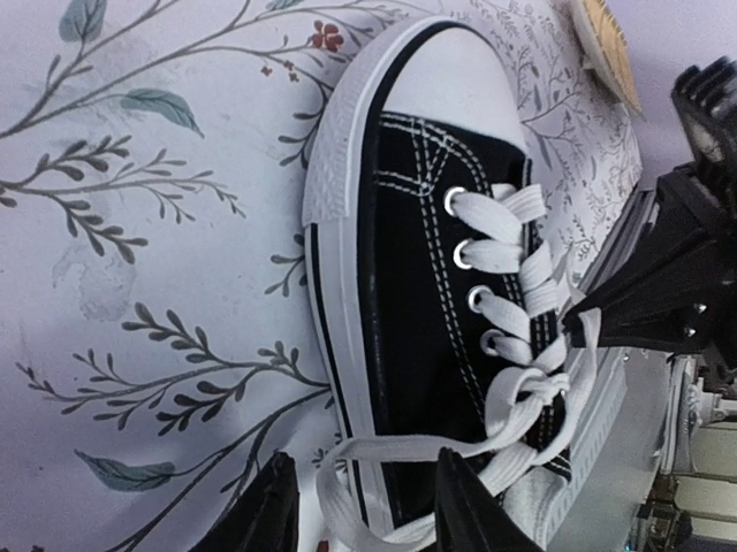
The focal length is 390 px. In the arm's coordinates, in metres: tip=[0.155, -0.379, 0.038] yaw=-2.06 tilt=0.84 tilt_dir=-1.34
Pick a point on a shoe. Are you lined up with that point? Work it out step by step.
Shoe: at (431, 269)
Where the gripper would land if lowered straight down: (299, 434)
Error right in the image: about 0.027 m
Error up in the image: about 0.054 m
Image right, in the arm's axes = (cos(yaw), sin(yaw)) = (cos(-2.06), sin(-2.06)) = (-0.470, -0.883)
Image up, in the arm's axes = (-sin(yaw), cos(yaw)) = (0.883, -0.470)
Move = error right * image right + error up * image up = 0.027 * (-0.470, -0.883) + 0.054 * (0.883, -0.470) = (0.035, -0.049) m
Goal = tip + move = (0.155, -0.379) + (0.035, -0.049) = (0.190, -0.428) m
Distance to move = sqrt(0.035^2 + (-0.049)^2) = 0.060 m
Lined up (within 0.02 m)? 0.060 >= 0.02, so no
